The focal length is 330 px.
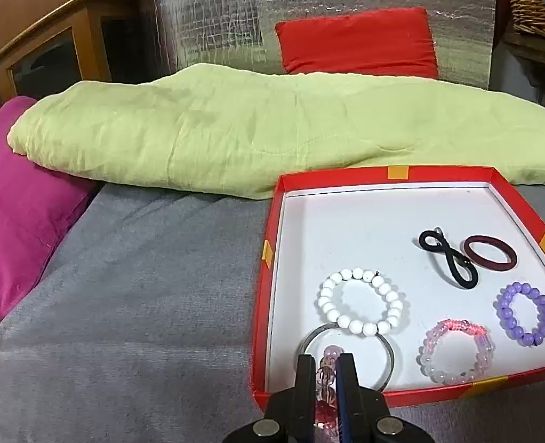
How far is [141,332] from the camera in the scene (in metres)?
0.251

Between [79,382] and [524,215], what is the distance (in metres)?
0.454

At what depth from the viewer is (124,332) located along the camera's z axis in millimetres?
254

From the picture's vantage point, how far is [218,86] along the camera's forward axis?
54.7 centimetres

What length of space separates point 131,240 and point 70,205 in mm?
157

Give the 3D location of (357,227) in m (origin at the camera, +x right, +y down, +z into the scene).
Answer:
(0.082, 0.005, 0.313)

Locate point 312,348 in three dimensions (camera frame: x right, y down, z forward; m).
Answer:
(0.026, 0.085, 0.208)

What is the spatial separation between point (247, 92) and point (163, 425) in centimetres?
43.2

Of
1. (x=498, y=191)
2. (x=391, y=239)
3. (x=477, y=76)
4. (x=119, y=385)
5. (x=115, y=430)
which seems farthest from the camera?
(x=477, y=76)

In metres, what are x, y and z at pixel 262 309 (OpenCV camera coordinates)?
(-0.008, 0.061, 0.222)

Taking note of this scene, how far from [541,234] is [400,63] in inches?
25.38

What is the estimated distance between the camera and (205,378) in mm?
209

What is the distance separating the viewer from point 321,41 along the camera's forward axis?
30.36 inches

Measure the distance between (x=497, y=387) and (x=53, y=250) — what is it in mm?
518

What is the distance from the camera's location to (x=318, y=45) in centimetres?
77.8

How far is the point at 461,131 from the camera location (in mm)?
378

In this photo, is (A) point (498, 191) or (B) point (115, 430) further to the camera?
(A) point (498, 191)

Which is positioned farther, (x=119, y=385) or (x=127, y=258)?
(x=127, y=258)

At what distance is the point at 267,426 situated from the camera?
0.073 meters

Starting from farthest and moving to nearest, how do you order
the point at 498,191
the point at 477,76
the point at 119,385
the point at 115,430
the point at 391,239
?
the point at 477,76 > the point at 498,191 > the point at 391,239 > the point at 119,385 > the point at 115,430

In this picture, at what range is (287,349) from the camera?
212mm

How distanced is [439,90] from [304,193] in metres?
0.284

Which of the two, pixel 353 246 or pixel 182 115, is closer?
pixel 353 246
